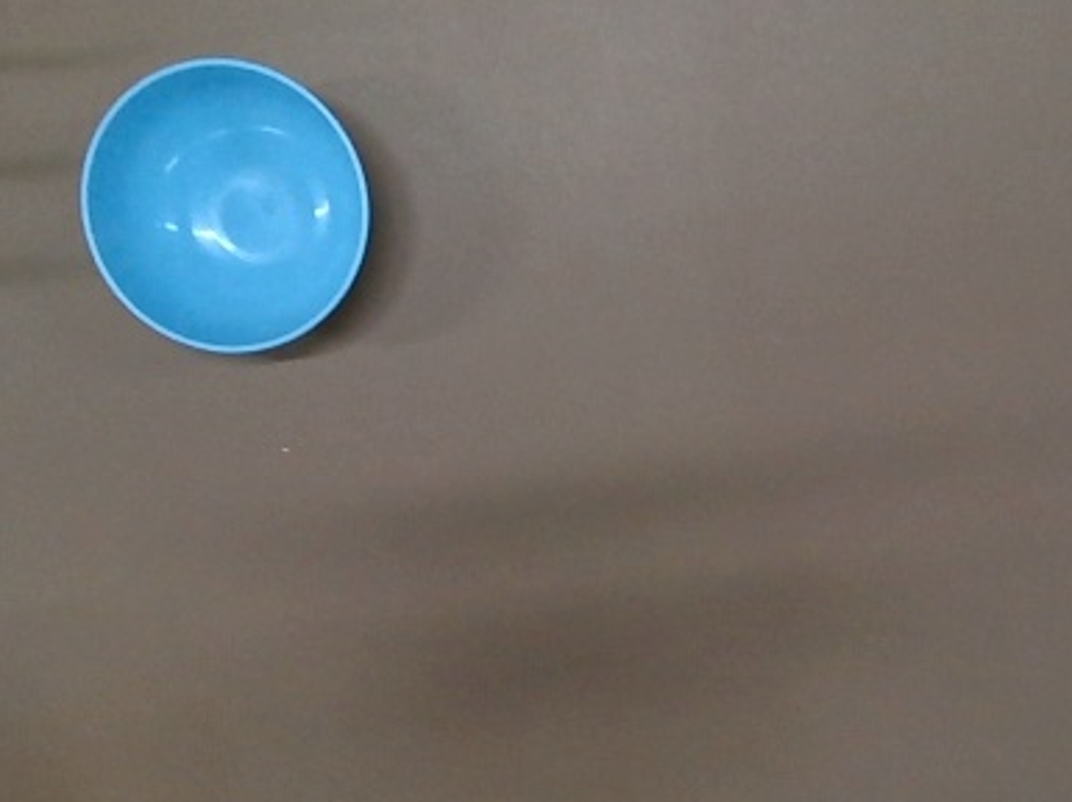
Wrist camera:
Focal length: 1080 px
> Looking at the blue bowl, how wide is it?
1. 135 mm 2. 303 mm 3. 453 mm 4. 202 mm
1
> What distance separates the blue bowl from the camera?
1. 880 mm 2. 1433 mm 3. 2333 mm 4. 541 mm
4
